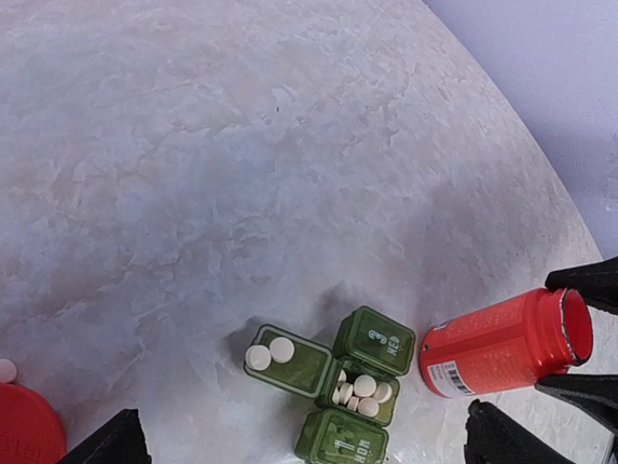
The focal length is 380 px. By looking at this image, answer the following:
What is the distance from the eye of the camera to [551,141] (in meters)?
0.534

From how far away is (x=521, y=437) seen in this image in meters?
0.069

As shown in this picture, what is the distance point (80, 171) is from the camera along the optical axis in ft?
0.600

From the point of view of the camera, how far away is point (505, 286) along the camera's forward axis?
0.307 meters

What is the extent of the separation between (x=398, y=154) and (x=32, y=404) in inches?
11.80

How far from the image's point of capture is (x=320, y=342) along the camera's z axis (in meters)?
0.208

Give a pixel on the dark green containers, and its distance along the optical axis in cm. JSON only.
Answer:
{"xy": [348, 389], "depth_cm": 18.8}

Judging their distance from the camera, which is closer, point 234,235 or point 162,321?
point 162,321

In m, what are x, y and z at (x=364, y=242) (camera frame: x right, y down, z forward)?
(0.037, 0.007, 0.252)

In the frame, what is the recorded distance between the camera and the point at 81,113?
7.70 inches

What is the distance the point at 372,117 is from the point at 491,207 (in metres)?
0.149

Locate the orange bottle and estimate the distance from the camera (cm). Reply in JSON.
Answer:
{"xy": [499, 343], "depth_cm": 18.2}

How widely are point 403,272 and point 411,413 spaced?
0.095m

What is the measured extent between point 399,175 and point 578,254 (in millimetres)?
319

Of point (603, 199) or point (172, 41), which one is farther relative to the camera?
point (603, 199)

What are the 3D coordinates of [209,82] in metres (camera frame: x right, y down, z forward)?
(-0.069, -0.106, 0.249)

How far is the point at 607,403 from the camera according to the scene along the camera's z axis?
0.422 feet

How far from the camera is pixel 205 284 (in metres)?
0.192

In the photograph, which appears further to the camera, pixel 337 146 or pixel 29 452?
pixel 337 146
